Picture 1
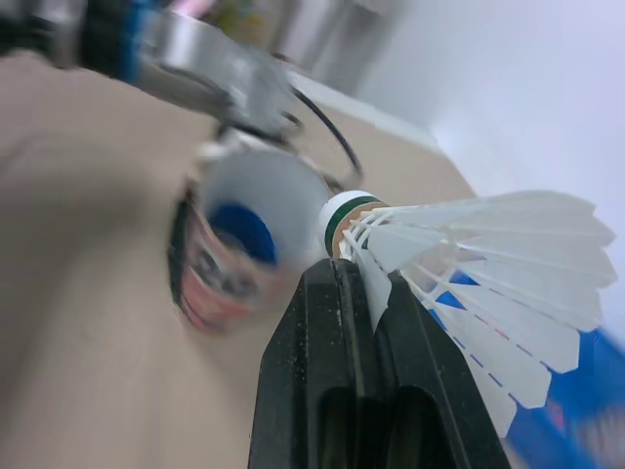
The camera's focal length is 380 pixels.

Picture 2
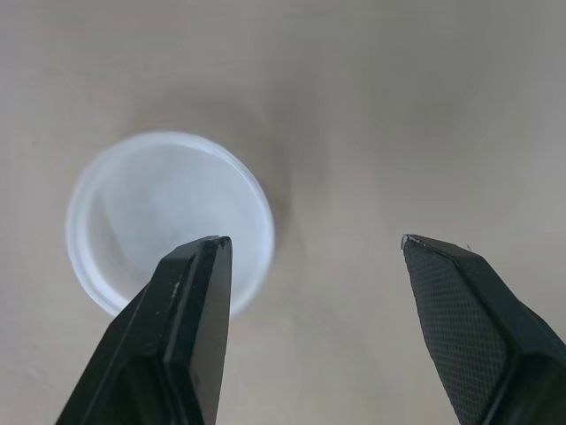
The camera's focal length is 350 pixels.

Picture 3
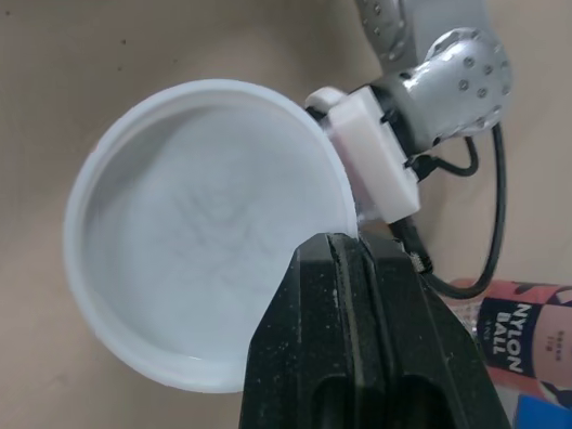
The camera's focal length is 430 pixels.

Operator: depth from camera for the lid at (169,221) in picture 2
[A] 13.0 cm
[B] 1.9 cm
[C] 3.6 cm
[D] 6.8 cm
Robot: [A]
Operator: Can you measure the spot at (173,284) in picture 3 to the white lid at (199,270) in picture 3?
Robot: 0.7 cm.
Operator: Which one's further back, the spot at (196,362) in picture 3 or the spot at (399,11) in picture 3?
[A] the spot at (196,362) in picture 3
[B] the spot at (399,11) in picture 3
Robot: [B]
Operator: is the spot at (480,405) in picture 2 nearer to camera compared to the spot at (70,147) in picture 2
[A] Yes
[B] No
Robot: [A]
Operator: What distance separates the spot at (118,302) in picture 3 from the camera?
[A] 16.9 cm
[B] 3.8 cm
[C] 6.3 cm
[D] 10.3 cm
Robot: [D]
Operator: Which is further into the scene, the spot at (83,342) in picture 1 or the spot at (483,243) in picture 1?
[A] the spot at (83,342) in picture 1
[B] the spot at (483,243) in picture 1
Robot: [A]
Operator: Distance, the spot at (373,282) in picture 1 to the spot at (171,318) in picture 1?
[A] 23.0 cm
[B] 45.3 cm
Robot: [A]
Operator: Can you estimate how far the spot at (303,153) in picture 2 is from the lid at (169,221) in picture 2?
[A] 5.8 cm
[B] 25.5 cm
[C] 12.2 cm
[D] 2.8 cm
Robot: [A]
